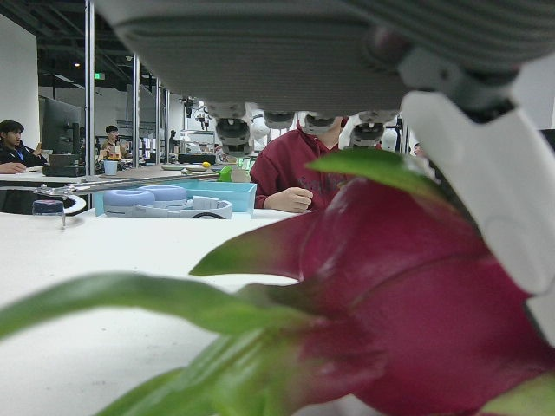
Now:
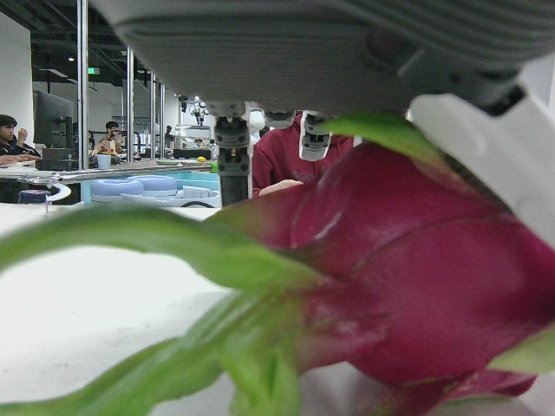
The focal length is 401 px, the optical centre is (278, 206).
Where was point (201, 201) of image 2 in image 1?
[212, 212]
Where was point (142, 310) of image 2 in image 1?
[167, 327]
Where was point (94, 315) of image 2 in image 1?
[123, 332]
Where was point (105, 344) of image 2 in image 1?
[137, 362]
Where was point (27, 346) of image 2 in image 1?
[64, 364]
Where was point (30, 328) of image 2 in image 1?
[65, 346]
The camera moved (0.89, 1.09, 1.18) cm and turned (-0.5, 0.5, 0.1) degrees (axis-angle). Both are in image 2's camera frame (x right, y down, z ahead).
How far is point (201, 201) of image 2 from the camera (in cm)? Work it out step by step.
Match in image 1: (212, 212)
Lens distortion: small
Corrected for the turn = (212, 212) rotated by (0.5, -0.5, -0.1) degrees = (208, 209)
Shift in y = 209 - 201 = 8 px, too small to triangulate
Depth by eye ~ 60.3 cm
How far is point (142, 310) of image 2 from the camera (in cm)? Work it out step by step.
Match in image 1: (167, 327)
Lens distortion: small
Corrected for the turn = (167, 327) rotated by (0.5, -0.5, -0.1) degrees = (164, 324)
Shift in x = 164 - 142 = 22 px
Pixels from centre = 164 - 278 = -114 px
Depth = (focal length * move right - pixels from centre * move ahead) / shift = (401 * 0.89 - (-114) * 1.18) / 22 = (356.89 - (-134.52)) / 22 = 491.41 / 22 = 22.3 cm
